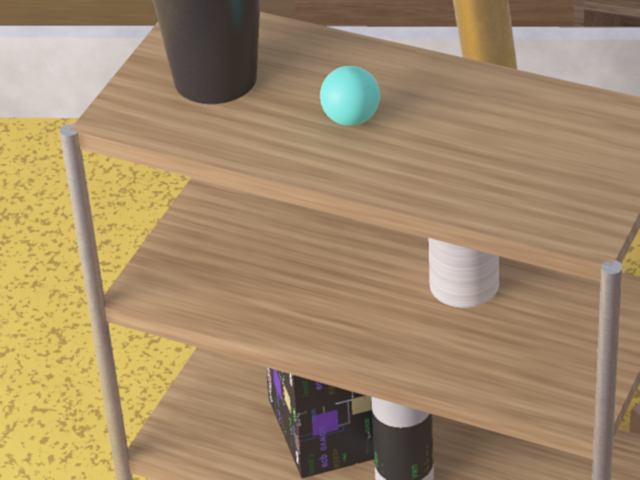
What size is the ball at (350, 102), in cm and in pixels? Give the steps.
Real size ≈ 3.9 cm
Endpoints: (350, 66), (350, 125)
Apparent size = 125 - 66 = 59 px
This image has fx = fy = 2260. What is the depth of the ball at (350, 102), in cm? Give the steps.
Distance from the camera = focal length · real size / apparent size = 2260 · 3.9 / 59 = 149.4 cm
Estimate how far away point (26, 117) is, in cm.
235.7
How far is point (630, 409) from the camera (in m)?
2.00
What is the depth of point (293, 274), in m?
1.65
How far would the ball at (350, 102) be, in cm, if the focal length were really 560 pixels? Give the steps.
Distance from the camera = focal length · real size / apparent size = 560 · 3.9 / 59 = 37.0 cm
